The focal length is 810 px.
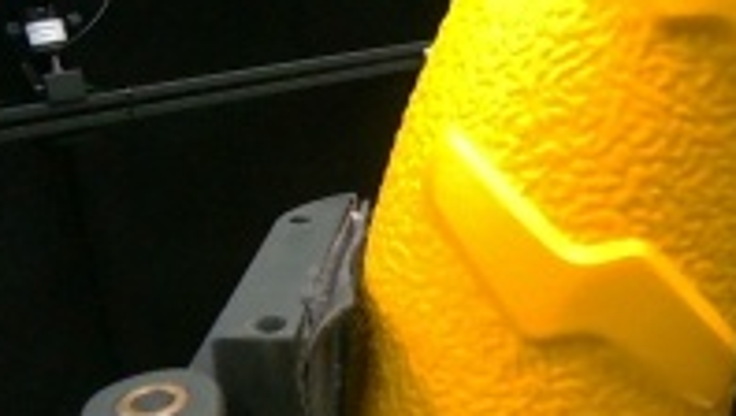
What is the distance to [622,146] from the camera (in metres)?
0.06

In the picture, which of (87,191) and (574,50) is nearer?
(574,50)

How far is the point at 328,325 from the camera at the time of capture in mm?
77

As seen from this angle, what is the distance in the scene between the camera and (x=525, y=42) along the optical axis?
0.217 ft

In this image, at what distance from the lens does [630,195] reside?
0.06 metres

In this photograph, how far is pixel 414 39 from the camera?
1.33m

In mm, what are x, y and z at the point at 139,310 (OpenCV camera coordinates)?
(-323, 147, 1206)

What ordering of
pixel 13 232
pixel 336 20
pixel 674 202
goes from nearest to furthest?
pixel 674 202 < pixel 13 232 < pixel 336 20

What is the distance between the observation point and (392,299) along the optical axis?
7.7 centimetres

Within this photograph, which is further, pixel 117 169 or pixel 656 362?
pixel 117 169

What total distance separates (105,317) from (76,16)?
1.353 ft

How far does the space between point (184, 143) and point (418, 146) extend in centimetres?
116.0

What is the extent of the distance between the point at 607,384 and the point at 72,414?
4.012ft

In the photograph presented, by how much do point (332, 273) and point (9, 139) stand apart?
1.02 metres

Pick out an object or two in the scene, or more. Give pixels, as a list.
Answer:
- yellow ring (589, 232)

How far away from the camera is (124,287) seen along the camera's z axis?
1.19 metres

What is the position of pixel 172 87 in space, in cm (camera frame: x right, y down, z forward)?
(-24.6, -15.5, 107.7)

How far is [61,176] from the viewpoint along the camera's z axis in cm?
113.5
